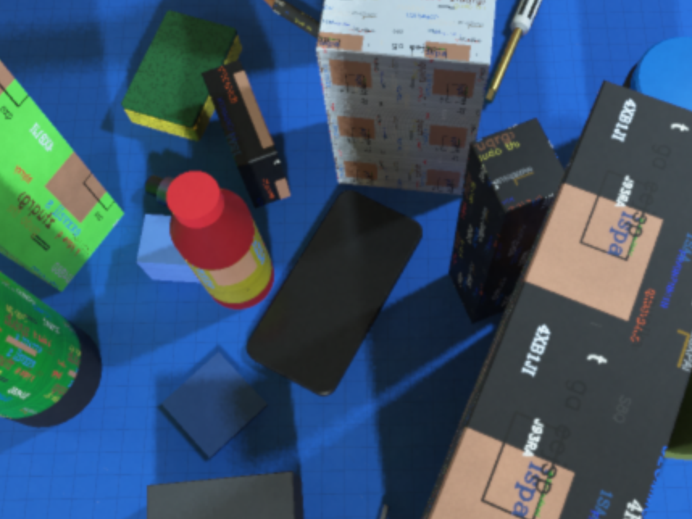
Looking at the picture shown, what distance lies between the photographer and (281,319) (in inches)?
21.91

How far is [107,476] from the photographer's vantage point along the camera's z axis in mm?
533

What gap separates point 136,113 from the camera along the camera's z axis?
2.013ft

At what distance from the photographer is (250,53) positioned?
25.55 inches

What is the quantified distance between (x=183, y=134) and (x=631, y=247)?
1.450 ft

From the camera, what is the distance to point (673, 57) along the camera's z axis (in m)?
0.499

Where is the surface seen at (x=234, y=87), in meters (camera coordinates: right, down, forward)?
(-0.078, -0.120, 0.557)

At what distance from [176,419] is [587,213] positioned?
371 mm

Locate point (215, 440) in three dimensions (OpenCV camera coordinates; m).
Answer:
(-0.089, 0.124, 0.532)

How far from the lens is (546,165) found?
0.383 m

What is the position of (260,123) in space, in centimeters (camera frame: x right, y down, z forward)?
(-5.8, -9.4, 54.6)

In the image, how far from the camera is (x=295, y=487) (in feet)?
1.598

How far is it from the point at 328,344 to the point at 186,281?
11.8 centimetres

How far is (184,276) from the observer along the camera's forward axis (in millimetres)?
569

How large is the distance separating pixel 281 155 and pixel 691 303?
0.419 m

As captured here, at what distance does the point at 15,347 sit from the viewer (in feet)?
1.449
